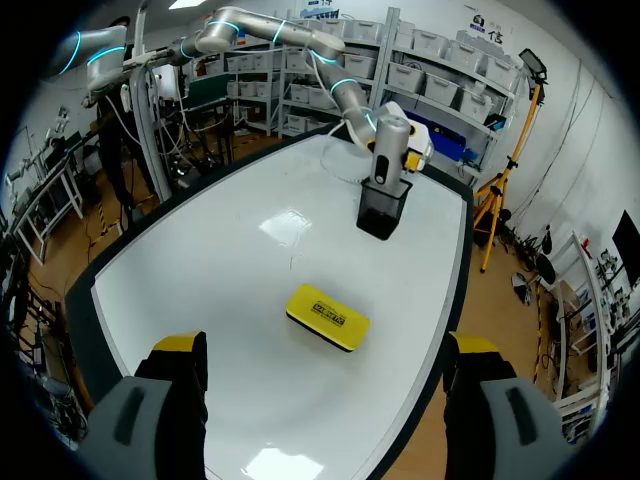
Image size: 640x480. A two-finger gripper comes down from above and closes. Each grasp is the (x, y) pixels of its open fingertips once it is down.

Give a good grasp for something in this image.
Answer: [[316, 348], [355, 307]]

